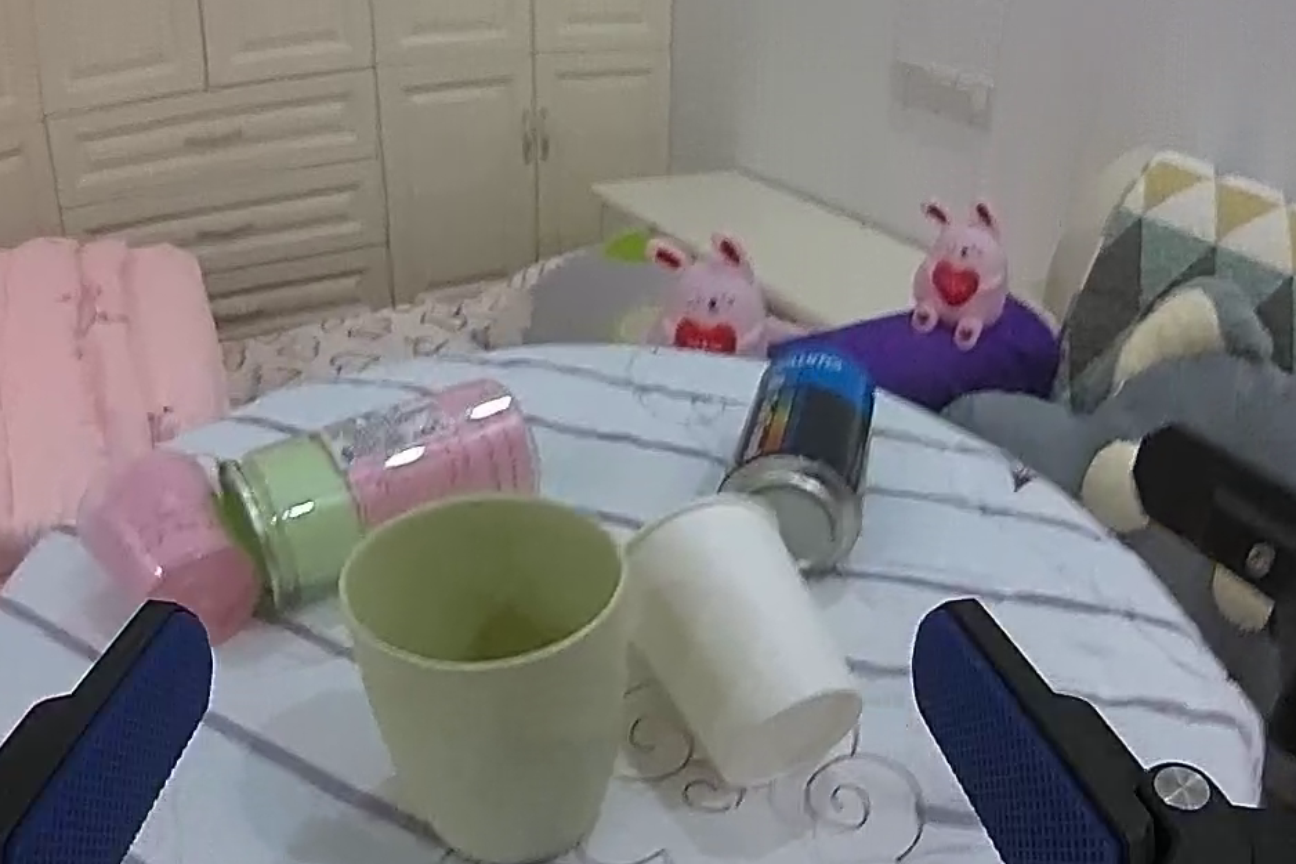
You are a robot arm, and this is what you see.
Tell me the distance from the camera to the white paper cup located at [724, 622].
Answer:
269mm
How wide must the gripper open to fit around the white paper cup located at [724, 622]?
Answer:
59mm
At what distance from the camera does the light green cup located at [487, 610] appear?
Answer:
269mm
